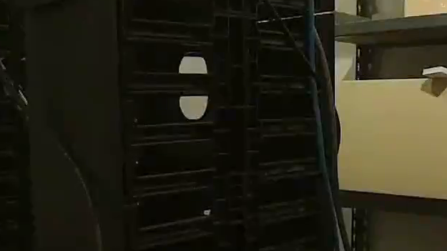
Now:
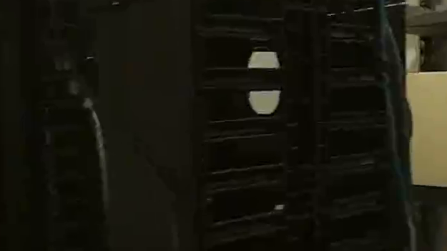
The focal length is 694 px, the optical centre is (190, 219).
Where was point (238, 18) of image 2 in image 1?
[167, 23]
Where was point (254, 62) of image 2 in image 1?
[184, 67]
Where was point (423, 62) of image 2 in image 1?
[359, 70]
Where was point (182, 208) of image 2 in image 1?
[107, 213]
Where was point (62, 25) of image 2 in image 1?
out of view
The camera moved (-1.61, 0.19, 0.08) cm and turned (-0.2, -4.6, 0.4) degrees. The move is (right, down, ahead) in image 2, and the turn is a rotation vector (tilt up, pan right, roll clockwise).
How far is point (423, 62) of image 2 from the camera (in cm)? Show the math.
Match in image 1: (359, 70)
Lens distortion: small
Without the rotation = (359, 70) rotated by (0.2, 4.6, -0.4) degrees = (418, 63)
Shift in x = 418 − 423 = -5 px, too small to triangulate
Estimated depth ≈ 178.3 cm
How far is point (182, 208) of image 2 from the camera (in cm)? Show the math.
Match in image 1: (107, 213)
Lens distortion: small
Without the rotation = (107, 213) rotated by (0.2, 4.6, -0.4) degrees = (163, 211)
Shift in x = 163 − 182 = -19 px
Pixels from centre = 163 − 190 = -27 px
Depth = (focal length × move right − pixels from centre × move ahead) / shift = (694 × (-1.61) − (-27) × 0.08) / (-19) = (-1117.34 − (-2.16)) / (-19) = -1115.18 / (-19) = 58.7 cm
